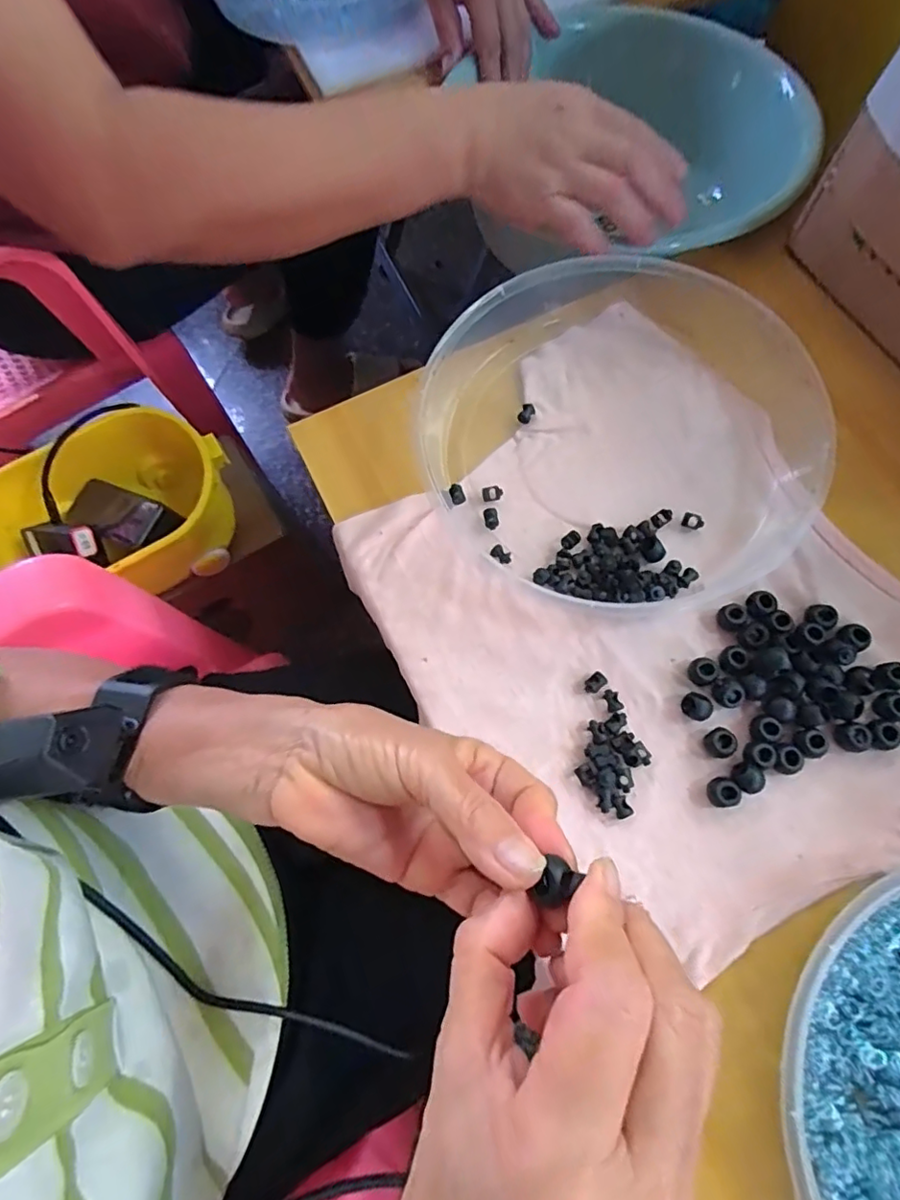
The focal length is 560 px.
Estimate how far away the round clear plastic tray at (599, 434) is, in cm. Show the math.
Edges: (415, 434), (834, 434)
Actual span ≈ 25.7 cm
Span in the image = 834 - 415 = 419 px
Distance from the camera = focal length × actual span / span in the image = 560 × 25.7 / 419 = 34.3 cm
